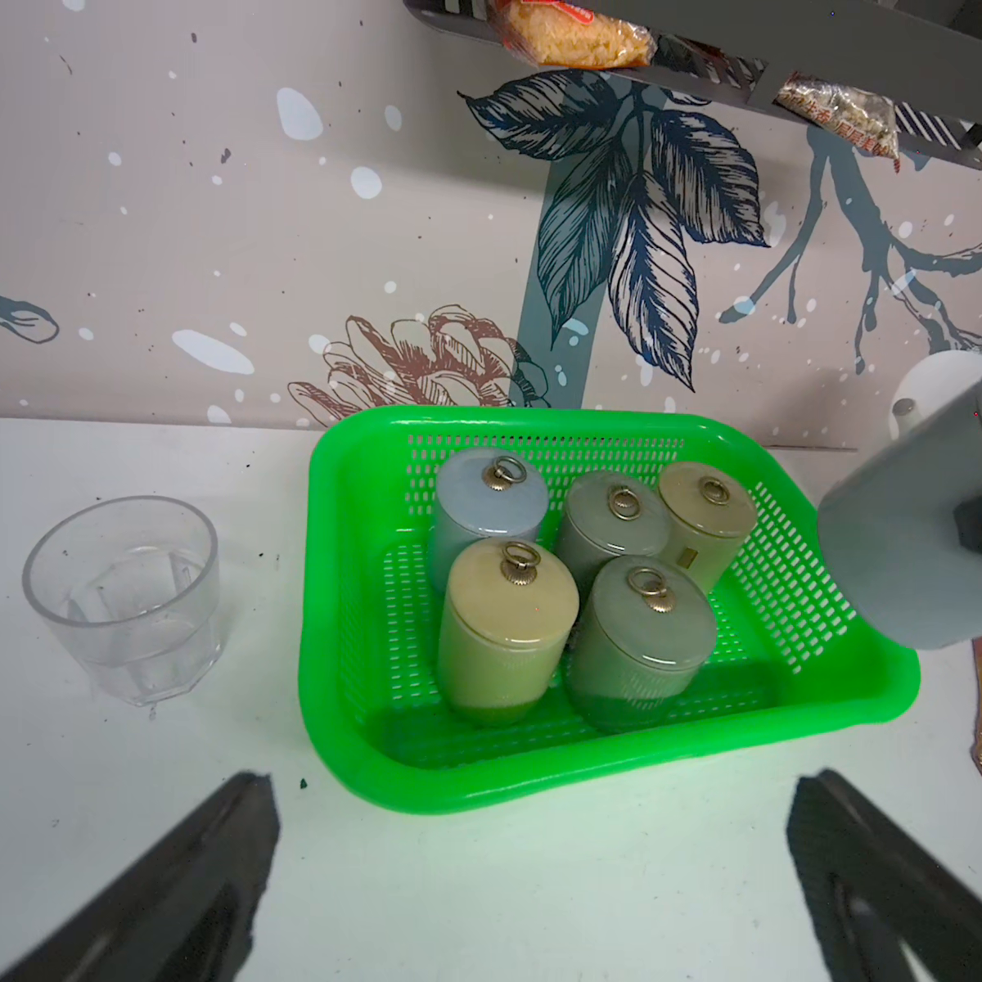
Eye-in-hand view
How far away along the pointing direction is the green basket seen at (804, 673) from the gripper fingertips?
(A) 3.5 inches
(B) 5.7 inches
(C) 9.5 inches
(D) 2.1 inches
(C) 9.5 inches
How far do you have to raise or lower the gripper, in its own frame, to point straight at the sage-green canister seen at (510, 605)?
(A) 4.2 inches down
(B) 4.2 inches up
(A) 4.2 inches down
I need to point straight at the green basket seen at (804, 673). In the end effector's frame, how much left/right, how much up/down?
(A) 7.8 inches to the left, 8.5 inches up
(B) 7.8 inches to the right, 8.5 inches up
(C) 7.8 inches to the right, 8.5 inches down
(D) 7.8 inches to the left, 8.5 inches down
(C) 7.8 inches to the right, 8.5 inches down
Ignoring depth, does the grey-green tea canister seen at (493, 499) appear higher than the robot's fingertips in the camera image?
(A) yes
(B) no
(A) yes
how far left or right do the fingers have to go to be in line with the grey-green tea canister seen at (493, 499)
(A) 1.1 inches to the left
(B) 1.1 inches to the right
(A) 1.1 inches to the left
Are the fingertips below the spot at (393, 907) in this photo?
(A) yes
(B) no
(B) no
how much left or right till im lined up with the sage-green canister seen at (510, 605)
0.6 inches to the left
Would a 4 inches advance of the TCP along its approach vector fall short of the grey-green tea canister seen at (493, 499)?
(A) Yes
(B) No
(A) Yes
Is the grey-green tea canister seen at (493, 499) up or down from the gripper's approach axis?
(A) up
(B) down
(B) down
